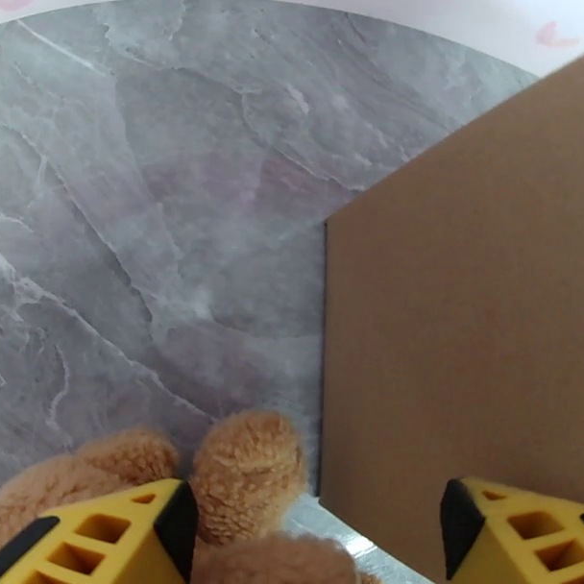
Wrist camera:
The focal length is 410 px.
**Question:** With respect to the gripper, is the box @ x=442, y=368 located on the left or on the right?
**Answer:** right

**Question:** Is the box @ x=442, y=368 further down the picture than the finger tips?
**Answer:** no

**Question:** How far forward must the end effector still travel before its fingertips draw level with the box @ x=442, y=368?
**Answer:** 4.5cm

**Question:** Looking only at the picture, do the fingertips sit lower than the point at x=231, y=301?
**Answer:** yes

